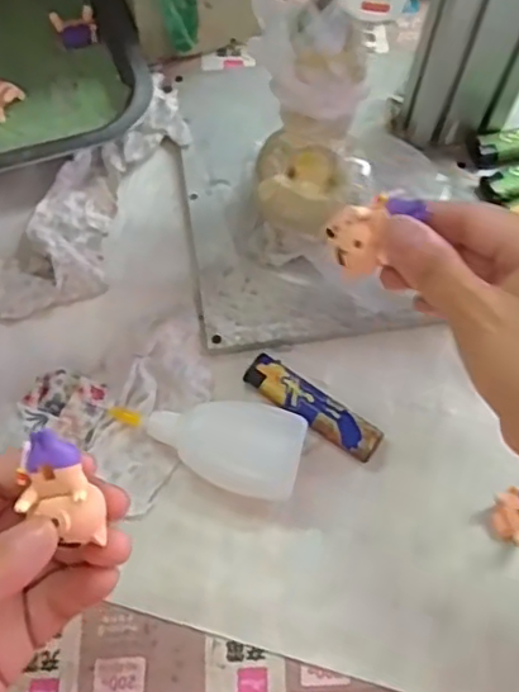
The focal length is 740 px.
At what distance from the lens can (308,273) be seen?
427 millimetres

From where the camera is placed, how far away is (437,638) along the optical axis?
0.365 m

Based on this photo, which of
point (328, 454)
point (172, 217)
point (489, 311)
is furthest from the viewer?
point (172, 217)

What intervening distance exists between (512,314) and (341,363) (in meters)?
0.144

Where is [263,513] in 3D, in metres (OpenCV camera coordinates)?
(0.002, 0.085, 0.384)

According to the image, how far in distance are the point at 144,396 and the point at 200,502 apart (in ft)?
0.208

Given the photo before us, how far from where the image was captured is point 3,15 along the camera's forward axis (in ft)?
1.609

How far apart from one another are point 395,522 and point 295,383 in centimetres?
8.8

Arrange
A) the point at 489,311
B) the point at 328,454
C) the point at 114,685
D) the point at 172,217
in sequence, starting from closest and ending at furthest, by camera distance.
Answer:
the point at 489,311
the point at 114,685
the point at 328,454
the point at 172,217

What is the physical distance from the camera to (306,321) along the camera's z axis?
1.372 ft

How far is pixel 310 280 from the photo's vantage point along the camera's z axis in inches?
16.78

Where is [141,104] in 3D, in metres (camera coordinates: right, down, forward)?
(-0.072, -0.146, 0.438)

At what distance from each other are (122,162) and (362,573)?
0.276 m

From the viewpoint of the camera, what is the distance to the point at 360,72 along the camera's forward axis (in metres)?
0.311

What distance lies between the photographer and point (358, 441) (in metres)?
0.390

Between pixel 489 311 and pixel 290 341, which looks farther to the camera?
pixel 290 341

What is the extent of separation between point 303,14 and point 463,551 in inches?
10.54

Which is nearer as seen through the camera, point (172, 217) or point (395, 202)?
point (395, 202)

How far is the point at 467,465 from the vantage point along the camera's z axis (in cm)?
39.6

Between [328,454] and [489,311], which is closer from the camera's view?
[489,311]

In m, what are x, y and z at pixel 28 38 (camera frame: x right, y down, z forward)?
(-0.154, -0.205, 0.481)

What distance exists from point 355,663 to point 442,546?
70mm

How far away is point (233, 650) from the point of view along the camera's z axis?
0.363m
